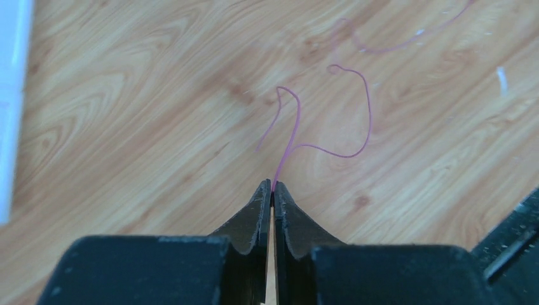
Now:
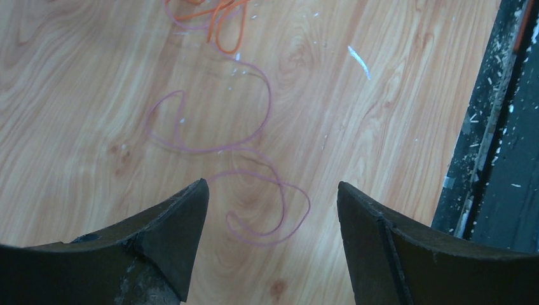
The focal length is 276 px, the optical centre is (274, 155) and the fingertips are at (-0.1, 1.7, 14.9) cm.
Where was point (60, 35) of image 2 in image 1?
out of view
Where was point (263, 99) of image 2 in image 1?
[422, 68]
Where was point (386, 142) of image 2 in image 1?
[492, 146]
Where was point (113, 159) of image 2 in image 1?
[304, 48]
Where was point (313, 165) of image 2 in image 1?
[432, 130]
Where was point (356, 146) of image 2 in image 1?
[469, 136]
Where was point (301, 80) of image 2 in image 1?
[454, 70]
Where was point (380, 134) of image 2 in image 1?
[490, 138]
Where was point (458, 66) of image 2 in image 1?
out of view
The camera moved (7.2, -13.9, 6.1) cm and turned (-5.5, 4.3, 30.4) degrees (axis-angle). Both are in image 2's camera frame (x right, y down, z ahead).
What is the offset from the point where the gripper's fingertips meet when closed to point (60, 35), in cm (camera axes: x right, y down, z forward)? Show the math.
Same point in image 1: out of view, so can't triangulate
Depth by eye ≈ 21.8 cm
Right of the camera ≈ -17.2 cm
Down from the camera ≈ -9.6 cm
From the fingertips = (right, down, depth) - fingertips = (-17.2, -9.6, 21.8) - (-0.1, 1.7, 14.9) = (-17.1, -11.3, 6.9) cm
Would closing now pinch that exact spot? no
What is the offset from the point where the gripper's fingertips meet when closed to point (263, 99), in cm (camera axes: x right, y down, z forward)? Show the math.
Same point in image 1: (422, 68)
Lens distortion: small
With the camera's turn undone = (422, 68) rotated by (5.5, -4.3, -30.4) degrees = (332, -18)
Parallax in y = -18 - 99 = -117 px
Pixels from centre = -18 - 155 = -173 px
Depth = (focal length × move down - pixels from centre × move ahead) / parallax = (276 × (-13.9) - (-173) × 6.1) / (-117) = (-3836.4 - (-1055.3)) / (-117) = -2781.1 / (-117) = 23.8 cm
Right of the camera = (x - centre x) × depth / focal length = (263 - 274) × 23.8 / 276 = -0.9 cm
Down from the camera = (y - centre y) × depth / focal length = (99 - 155) × 23.8 / 276 = -4.8 cm
From the fingertips = (right, down, depth) - fingertips = (-0.9, -4.8, 23.8) - (-0.1, 1.7, 14.9) = (-0.8, -6.5, 8.9) cm
Would closing now pinch that exact spot? no
